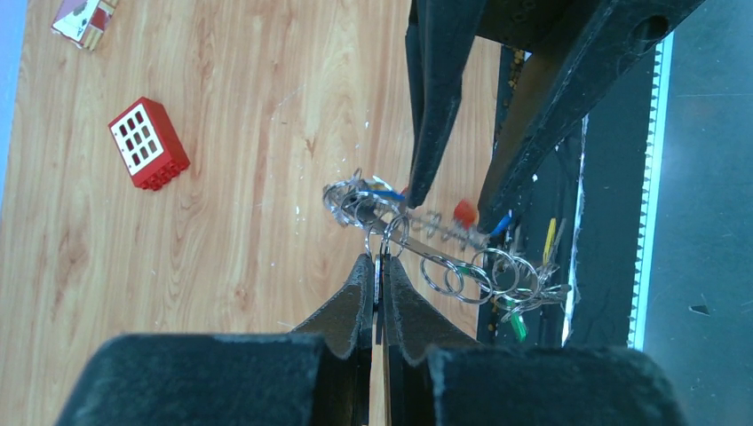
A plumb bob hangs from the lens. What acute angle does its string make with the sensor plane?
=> Approx. 74°.
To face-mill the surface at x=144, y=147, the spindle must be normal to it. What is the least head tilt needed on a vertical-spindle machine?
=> Approx. 1°.
